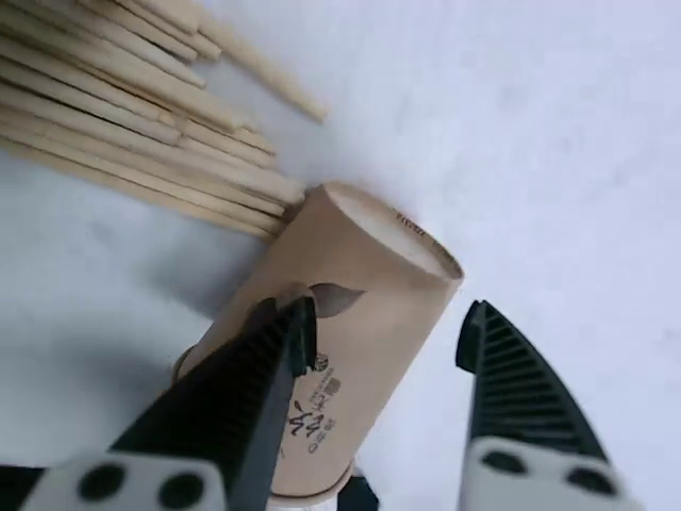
Depth estimate for the surface at (285, 181), please. Use inches. Round it. Answer in JSON. -> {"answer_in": 7}
Depth estimate for the surface at (629, 252), please. Use inches. Round it. Answer in JSON. -> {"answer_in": 7}
Depth estimate for the surface at (524, 220), please. Use inches. Round it. Answer in JSON. -> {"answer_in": 7}
Depth estimate for the surface at (92, 194), please. Use inches. Round it. Answer in JSON. -> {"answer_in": 7}
Depth estimate for the surface at (250, 210), please. Use inches. Round it. Answer in JSON. -> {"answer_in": 7}
Depth estimate for the surface at (655, 480), please. Use inches. Round it. Answer in JSON. -> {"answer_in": 10}
Could you check if the surface at (612, 295) is closer to the camera than 6 inches? Answer in JSON. -> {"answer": false}
